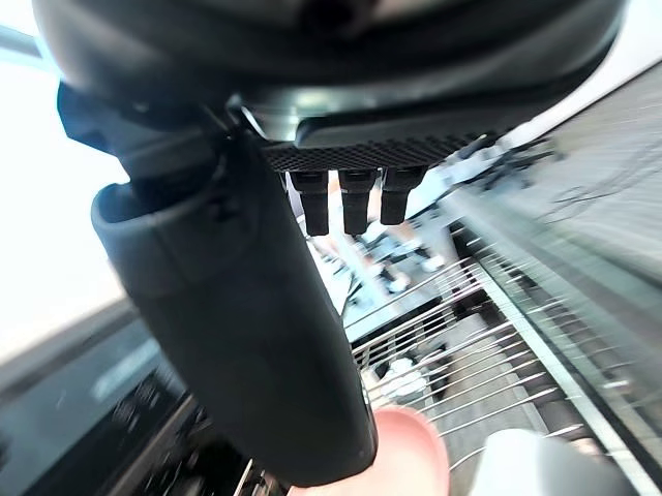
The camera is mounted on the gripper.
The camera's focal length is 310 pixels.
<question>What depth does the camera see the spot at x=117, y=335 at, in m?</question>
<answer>The depth is 0.296 m.</answer>
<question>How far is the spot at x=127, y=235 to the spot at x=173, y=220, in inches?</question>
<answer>Somewhere around 0.3 in.</answer>
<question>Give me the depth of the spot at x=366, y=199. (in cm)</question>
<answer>Around 15.8 cm.</answer>
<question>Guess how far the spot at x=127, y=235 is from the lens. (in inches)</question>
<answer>It's about 2.0 in away.</answer>
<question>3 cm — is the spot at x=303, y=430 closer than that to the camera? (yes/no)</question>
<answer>no</answer>
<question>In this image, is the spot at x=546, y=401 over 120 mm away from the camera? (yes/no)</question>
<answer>yes</answer>
